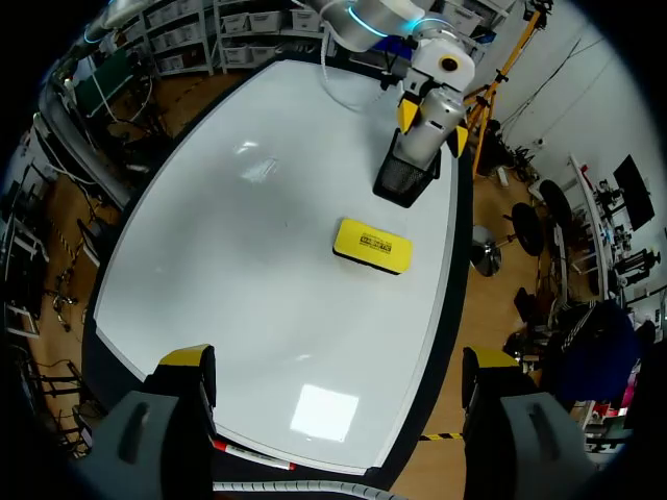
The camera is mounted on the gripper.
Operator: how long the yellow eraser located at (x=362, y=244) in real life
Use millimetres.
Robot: 108mm
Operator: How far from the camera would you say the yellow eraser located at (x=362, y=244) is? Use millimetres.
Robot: 299mm
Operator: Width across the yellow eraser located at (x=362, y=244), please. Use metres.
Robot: 0.053m
